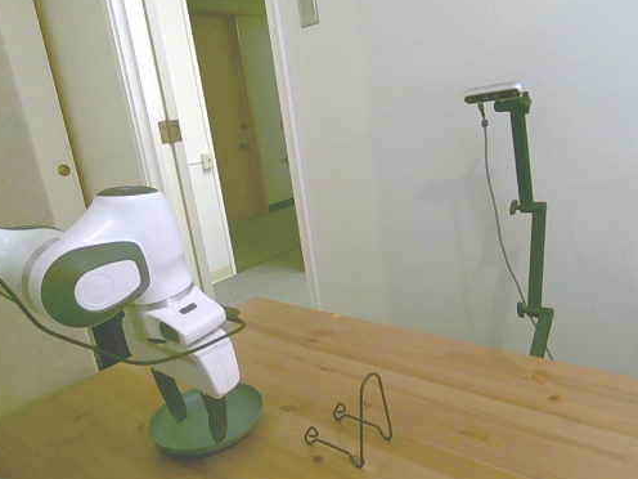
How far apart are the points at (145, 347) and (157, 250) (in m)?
0.172
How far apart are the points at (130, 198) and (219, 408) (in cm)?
29.2
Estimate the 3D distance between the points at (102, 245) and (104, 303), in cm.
6.0
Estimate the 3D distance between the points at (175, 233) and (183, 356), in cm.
15.3
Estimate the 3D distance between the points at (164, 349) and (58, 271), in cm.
19.6
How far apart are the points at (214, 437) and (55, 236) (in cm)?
32.1
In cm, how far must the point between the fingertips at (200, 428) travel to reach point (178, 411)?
4.3
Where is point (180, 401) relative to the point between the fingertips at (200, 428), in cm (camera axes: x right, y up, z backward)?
-3.2, 3.2, -1.8
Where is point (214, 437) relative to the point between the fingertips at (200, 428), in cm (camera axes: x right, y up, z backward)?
3.0, 0.4, 4.2
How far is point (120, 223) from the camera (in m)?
0.544
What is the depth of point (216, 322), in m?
0.594
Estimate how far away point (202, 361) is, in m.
0.577
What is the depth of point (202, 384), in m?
0.610
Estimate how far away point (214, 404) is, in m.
0.641
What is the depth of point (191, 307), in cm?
60.1
